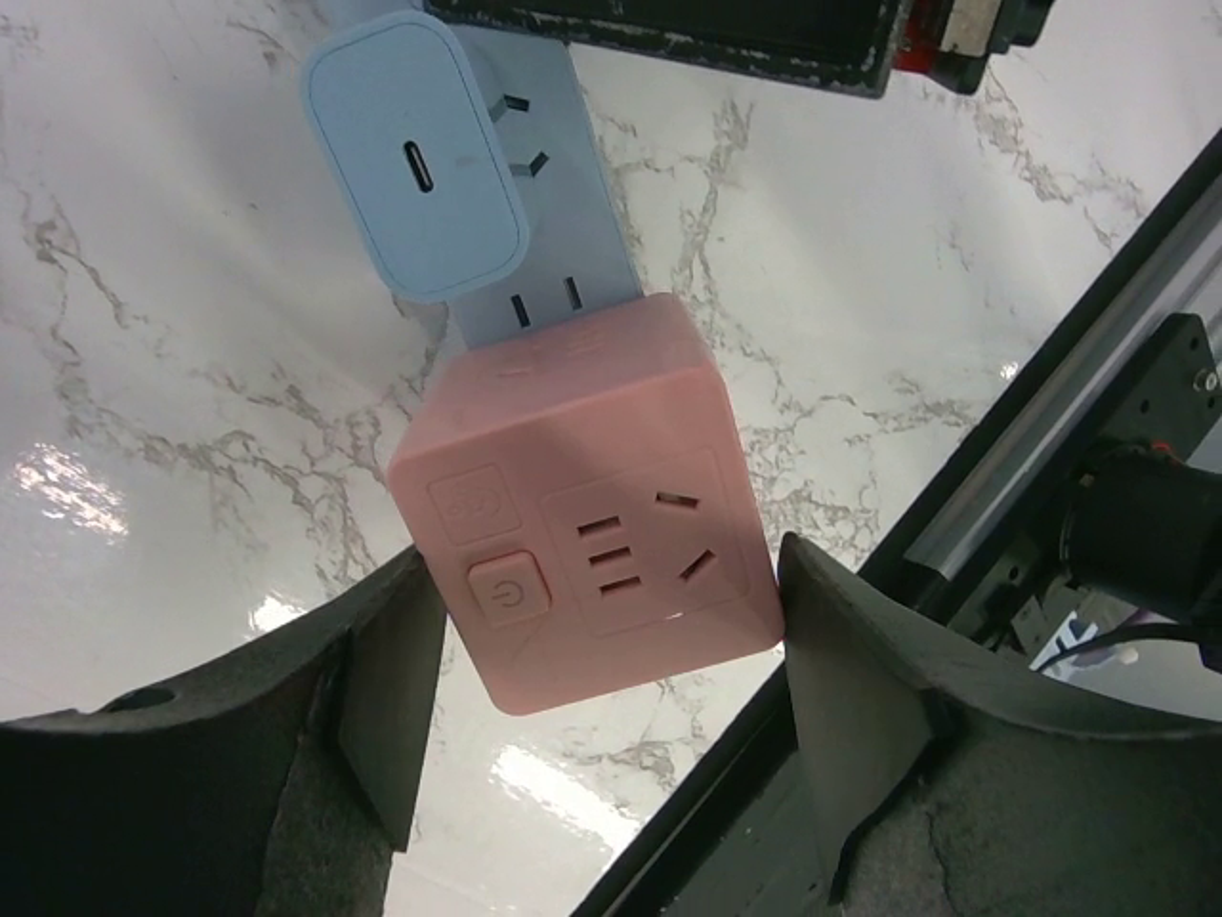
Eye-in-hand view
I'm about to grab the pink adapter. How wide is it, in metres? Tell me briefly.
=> Looks like 0.056 metres.
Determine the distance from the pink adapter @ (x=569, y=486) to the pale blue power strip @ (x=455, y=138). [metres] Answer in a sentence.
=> The distance is about 0.061 metres.
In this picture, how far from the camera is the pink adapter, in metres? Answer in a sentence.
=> The camera is 0.124 metres from the pink adapter.
